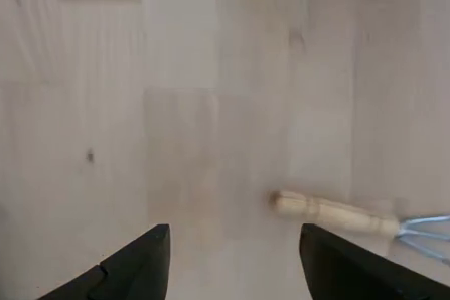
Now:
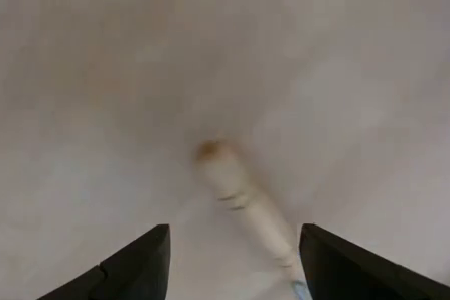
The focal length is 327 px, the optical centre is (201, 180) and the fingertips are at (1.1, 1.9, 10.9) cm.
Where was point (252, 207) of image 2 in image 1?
[320, 209]
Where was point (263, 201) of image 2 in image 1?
[325, 203]
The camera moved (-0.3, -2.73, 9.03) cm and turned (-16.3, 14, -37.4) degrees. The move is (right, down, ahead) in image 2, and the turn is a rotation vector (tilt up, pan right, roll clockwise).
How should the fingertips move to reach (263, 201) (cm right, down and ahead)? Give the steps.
In image 1: (325, 203)
Lens distortion: small
Corrected for the turn = (325, 203) rotated by (16.3, -14, 37.4) degrees = (236, 159)
Shift in y = 159 − 201 = -42 px
Pixels from centre = 159 − 180 = -21 px
Depth = (focal length × move down − pixels from centre × move ahead) ÷ shift = (327 × (-2.73) − (-21) × 9.03) ÷ (-42) = (-892.71 − (-189.63)) ÷ (-42) = -703.08 ÷ (-42) = 16.7 cm
Right of the camera = (x − centre x) × depth ÷ focal length = (263 − 201) × 16.7 ÷ 327 = 3.2 cm
Down from the camera = (y − centre y) × depth ÷ focal length = (201 − 180) × 16.7 ÷ 327 = 1.1 cm
Offset = (right, down, depth) − fingertips = (3.2, 1.1, 16.7) − (1.1, 1.9, 10.9) = (2.1, -0.8, 5.8) cm
Between the fingers? no
